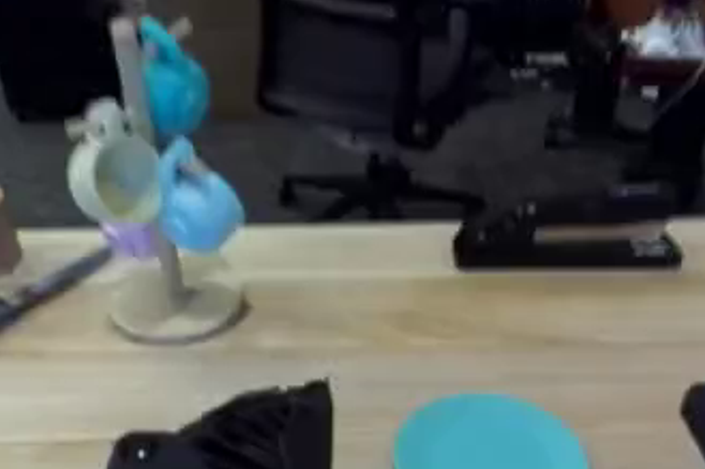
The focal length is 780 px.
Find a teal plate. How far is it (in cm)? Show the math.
Location: (491, 463)
Opposite edges: (393, 467), (590, 467)
Size in pixels = 590 - 393 = 197 px
Physical size ≈ 11.6 cm
Distance from the camera = focal length · physical size / size in pixels = 780 · 11.6 / 197 = 45.9 cm
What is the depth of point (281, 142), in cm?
298.4
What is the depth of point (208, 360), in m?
0.557
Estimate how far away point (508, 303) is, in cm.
60.4
